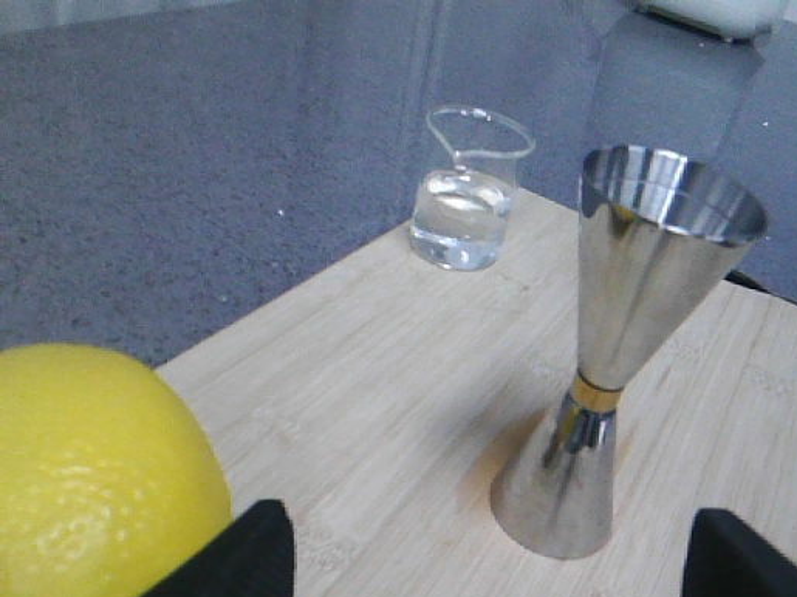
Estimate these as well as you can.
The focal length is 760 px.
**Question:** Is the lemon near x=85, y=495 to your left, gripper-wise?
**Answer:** yes

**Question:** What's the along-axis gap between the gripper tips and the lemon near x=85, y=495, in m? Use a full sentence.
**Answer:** The fingertips would draw even with the lemon near x=85, y=495 after a forward move of 0.033 m.

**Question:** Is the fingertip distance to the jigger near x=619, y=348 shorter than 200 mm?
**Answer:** yes

